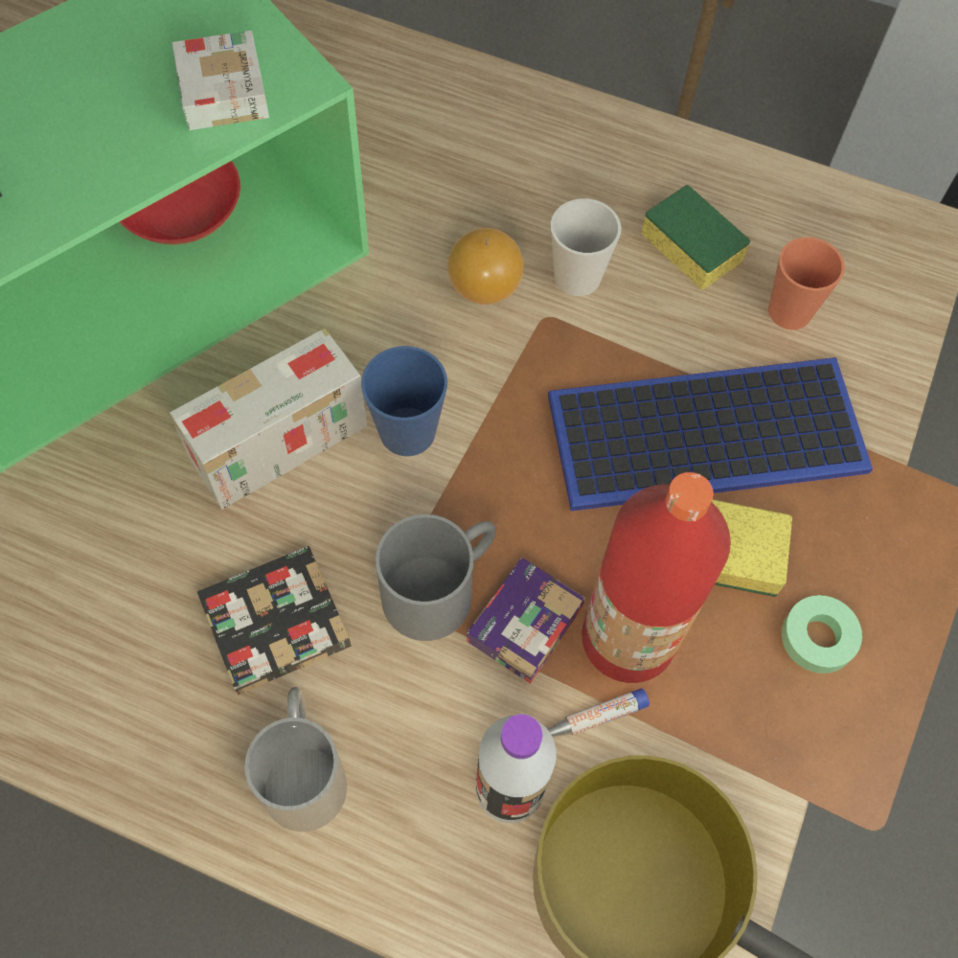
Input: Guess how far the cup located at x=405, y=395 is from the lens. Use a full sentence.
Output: Along the camera's viewing axis, the cup located at x=405, y=395 is 1171 millimetres out.
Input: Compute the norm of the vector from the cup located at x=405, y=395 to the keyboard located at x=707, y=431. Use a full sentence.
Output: distance from the cup located at x=405, y=395 to the keyboard located at x=707, y=431 is roughly 301 millimetres
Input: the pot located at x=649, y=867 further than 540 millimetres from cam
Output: yes
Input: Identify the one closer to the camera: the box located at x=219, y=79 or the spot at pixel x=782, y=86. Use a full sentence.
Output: Comparing the box located at x=219, y=79 and the spot at pixel x=782, y=86, the smaller distance from the camera belongs to the box located at x=219, y=79.
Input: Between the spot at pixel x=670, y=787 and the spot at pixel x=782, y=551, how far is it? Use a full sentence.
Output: The vector from the spot at pixel x=782, y=551 to the spot at pixel x=670, y=787 has a length of 246 millimetres.
